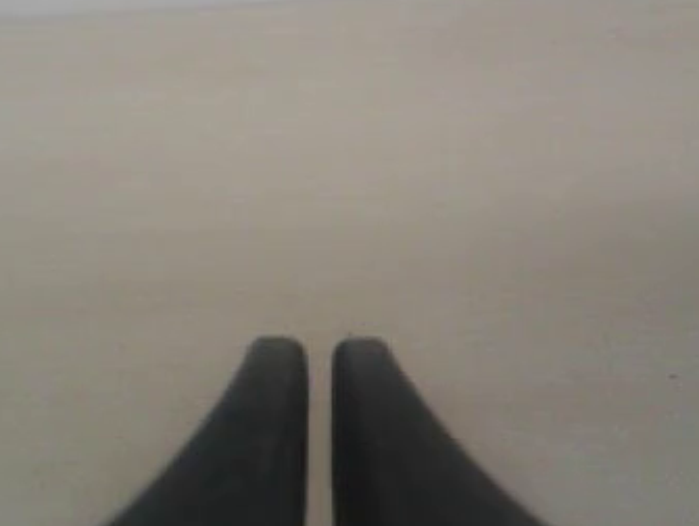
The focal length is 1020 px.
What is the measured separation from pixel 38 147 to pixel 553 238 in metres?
0.28

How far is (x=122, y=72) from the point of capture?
2.000 ft

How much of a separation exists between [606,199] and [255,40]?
262 mm

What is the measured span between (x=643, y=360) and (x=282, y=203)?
0.18 m

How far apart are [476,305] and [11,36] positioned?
0.40 meters

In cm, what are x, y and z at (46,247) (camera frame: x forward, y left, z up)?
(46.8, 13.8, 0.7)

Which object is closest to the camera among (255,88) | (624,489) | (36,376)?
(624,489)

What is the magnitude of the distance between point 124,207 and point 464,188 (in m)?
0.16

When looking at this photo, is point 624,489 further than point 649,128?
No

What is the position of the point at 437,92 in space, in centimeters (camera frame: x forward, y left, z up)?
(56.7, -4.9, 9.5)

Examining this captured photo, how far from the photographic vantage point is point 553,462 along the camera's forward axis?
355mm

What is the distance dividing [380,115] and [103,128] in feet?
0.50

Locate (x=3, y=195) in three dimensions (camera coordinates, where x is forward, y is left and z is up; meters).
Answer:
(0.506, 0.172, 0.034)

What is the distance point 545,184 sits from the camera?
1.601 feet

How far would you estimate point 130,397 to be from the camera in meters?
0.39

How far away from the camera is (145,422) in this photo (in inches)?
14.90

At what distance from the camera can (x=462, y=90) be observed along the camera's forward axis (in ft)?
1.86

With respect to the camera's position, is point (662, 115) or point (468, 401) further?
point (662, 115)

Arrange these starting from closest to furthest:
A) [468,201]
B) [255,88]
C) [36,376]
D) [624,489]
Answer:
[624,489] → [36,376] → [468,201] → [255,88]

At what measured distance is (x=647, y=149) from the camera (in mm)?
509

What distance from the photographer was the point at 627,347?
15.67 inches

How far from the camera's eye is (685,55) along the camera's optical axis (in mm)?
588

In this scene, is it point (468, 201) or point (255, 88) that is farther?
point (255, 88)
